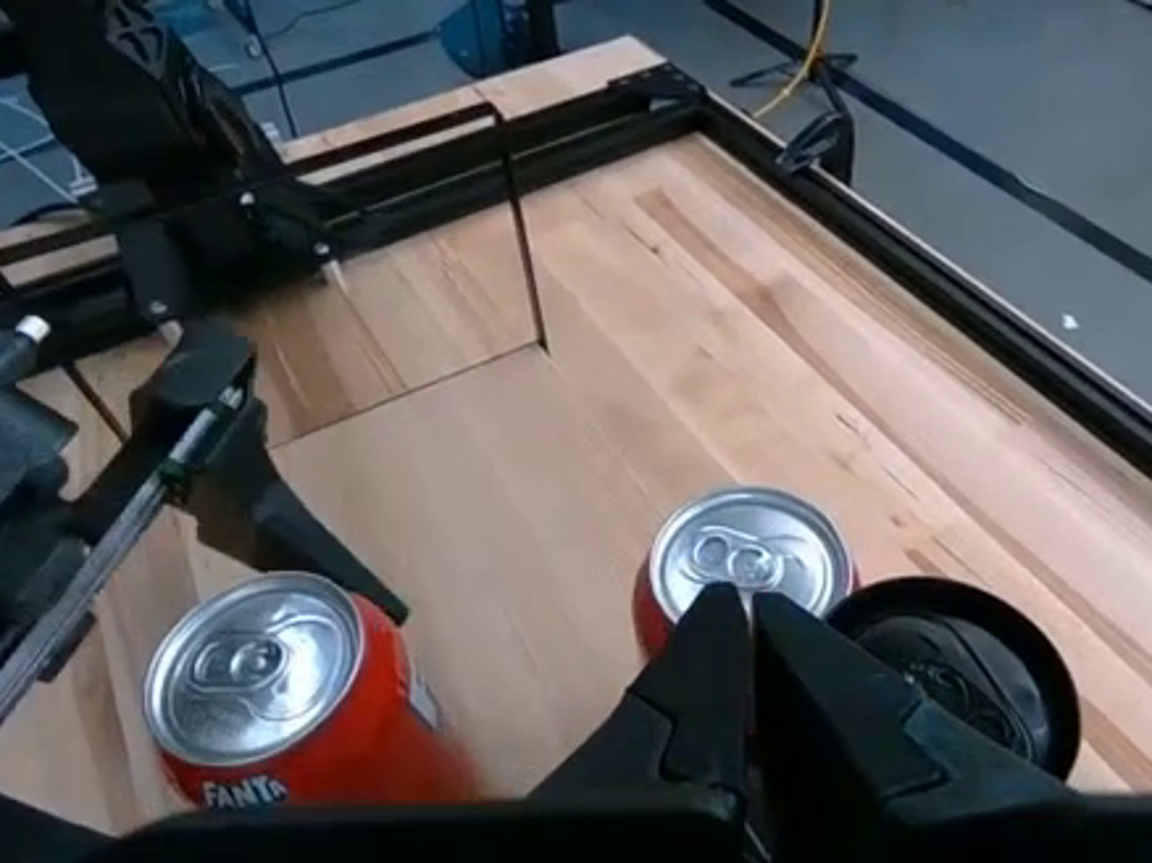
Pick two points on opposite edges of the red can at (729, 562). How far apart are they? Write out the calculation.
True span ~ 5.8 cm
Edges: (636, 585), (840, 535)
Apparent span = sqrt((840 - 636)**2 + (585 - 535)**2) = 210 px
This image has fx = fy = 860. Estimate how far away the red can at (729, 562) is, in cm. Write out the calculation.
Distance = focal length * true span / apparent span = 860 * 5.8 / 210 = 23.8 cm
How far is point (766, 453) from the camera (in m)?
0.475
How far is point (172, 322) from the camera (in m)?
0.547
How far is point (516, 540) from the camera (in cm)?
38.7
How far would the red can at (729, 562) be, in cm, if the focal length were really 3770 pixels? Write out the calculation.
Distance = focal length * true span / apparent span = 3770 * 5.8 / 210 = 104.1 cm
